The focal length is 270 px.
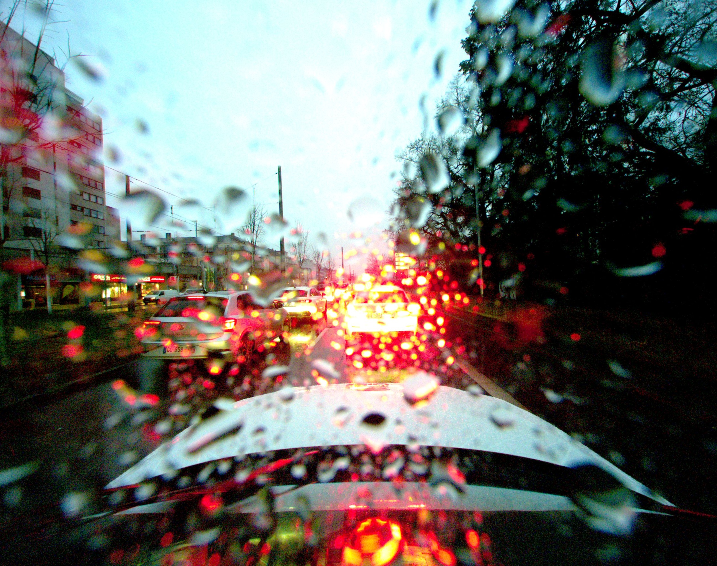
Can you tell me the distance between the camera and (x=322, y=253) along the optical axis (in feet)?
113

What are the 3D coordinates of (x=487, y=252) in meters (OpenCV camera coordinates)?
(6.03, -1.40, 13.03)

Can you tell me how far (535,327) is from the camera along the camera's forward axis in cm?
734

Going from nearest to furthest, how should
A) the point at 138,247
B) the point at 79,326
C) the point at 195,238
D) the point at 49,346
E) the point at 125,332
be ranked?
the point at 49,346 → the point at 125,332 → the point at 79,326 → the point at 195,238 → the point at 138,247

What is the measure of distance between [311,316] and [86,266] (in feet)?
119

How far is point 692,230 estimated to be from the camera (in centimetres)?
612

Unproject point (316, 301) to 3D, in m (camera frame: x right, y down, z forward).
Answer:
(-2.00, 0.84, 11.50)

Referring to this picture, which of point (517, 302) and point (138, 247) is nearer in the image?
point (517, 302)

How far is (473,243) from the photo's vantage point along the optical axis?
14493 millimetres

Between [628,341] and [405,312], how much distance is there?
4014 mm

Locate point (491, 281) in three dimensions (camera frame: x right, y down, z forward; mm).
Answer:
(6609, -12, 13865)

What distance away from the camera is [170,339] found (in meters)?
4.45

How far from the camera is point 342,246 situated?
61090 millimetres

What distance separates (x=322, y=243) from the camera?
34.5m

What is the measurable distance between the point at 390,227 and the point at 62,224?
50876mm

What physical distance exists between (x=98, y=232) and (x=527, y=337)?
70.2m

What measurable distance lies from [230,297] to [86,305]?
39451 millimetres

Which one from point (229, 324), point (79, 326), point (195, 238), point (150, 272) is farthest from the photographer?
point (150, 272)

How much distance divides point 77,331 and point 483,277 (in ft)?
52.2

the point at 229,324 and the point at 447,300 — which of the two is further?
the point at 447,300

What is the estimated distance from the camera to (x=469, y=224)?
14.2 meters

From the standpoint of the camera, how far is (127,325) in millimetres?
10577

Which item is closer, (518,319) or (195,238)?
(518,319)
